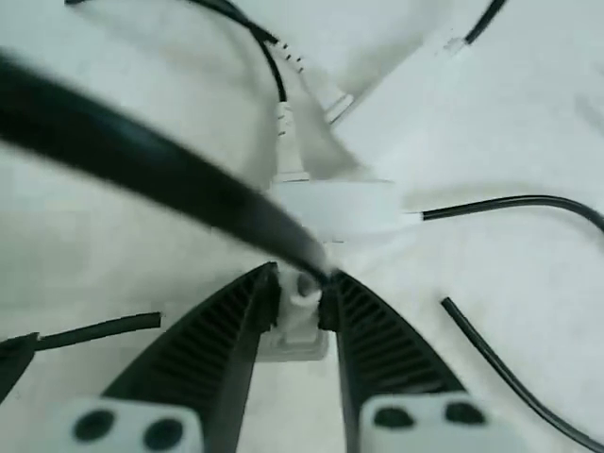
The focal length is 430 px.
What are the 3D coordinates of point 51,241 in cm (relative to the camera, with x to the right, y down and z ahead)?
(-11.3, 1.0, 19.9)

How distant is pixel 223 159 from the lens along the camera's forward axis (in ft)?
0.683

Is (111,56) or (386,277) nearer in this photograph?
(386,277)

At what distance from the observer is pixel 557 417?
160mm

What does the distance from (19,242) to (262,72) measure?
0.143 metres

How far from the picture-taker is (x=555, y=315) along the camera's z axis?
0.173 metres

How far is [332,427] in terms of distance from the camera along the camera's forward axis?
0.554 feet

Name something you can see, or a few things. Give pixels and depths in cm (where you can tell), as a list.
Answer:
- small white two-prong plug (301, 326)
- white outlet socket (330, 209): 16.4 cm

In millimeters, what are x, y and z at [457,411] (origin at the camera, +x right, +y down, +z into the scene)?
(29, 34, 77)

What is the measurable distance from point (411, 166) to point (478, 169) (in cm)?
2.9

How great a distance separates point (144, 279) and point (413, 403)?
14.4 centimetres

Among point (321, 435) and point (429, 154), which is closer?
point (321, 435)

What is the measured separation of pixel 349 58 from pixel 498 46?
0.070 m

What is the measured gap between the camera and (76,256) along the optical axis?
196 mm

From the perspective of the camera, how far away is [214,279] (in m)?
0.190

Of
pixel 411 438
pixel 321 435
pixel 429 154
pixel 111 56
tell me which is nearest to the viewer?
pixel 411 438

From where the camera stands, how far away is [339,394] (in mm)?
172

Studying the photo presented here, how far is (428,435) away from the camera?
0.233 feet
